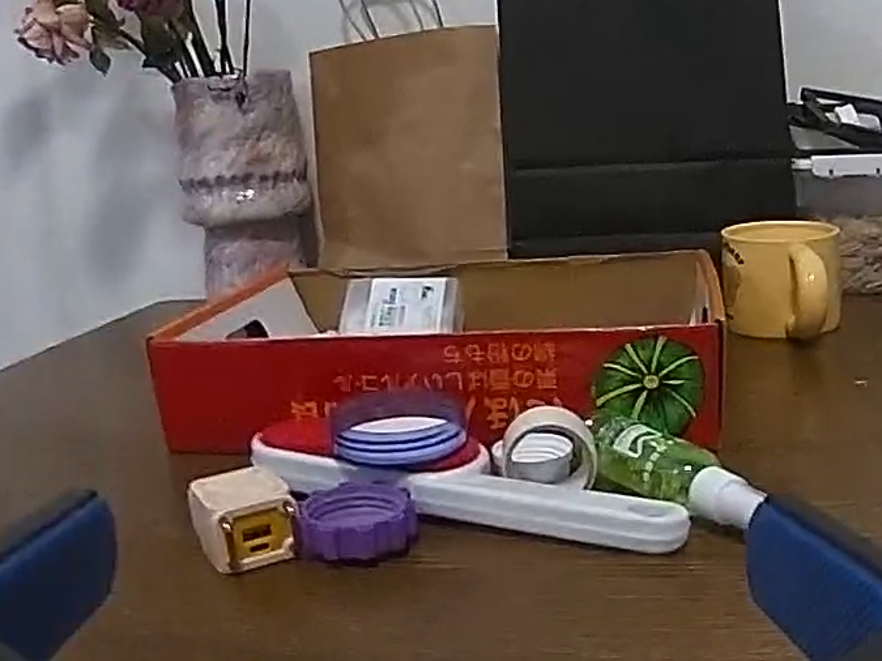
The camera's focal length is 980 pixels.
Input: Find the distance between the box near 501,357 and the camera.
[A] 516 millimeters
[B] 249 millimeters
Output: A
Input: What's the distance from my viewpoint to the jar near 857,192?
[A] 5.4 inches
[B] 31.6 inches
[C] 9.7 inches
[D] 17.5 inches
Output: B
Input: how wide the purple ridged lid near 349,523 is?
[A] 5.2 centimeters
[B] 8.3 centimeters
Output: A
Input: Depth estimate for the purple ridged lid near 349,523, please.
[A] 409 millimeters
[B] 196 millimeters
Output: A
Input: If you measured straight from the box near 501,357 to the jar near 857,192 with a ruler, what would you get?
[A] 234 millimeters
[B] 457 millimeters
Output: B
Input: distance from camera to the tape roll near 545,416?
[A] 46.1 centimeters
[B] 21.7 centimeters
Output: A
